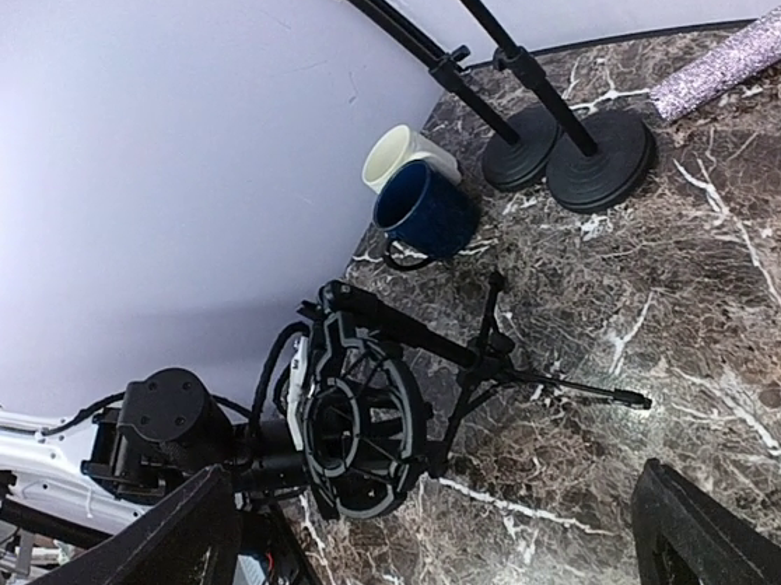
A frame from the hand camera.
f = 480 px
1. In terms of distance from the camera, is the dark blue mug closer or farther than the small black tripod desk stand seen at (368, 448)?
farther
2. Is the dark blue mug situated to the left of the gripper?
yes
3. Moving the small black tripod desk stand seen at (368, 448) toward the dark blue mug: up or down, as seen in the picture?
up
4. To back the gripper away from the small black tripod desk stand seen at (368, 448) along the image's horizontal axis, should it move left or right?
right
